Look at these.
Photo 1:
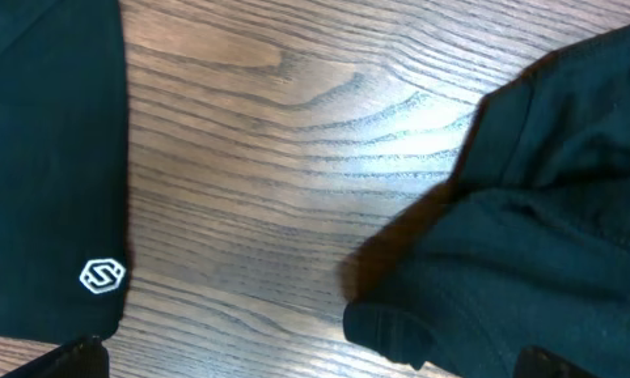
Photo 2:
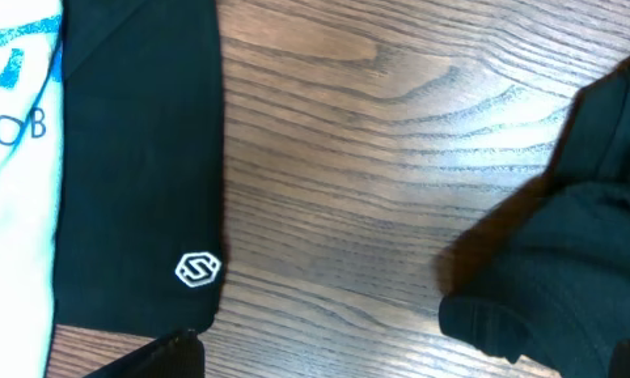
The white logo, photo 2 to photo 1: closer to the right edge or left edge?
left edge
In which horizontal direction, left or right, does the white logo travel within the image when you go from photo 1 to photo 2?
right
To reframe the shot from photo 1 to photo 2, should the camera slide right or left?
left
